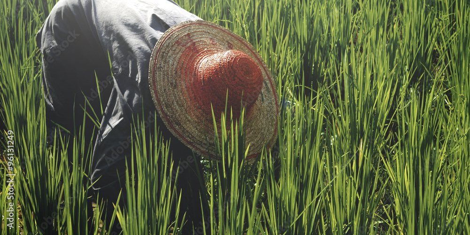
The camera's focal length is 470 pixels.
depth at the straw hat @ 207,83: 50.8 in
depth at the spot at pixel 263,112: 57.0 in
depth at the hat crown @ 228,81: 49.3 in
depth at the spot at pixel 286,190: 43.5 in
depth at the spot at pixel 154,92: 49.7 in
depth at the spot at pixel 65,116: 64.2 in
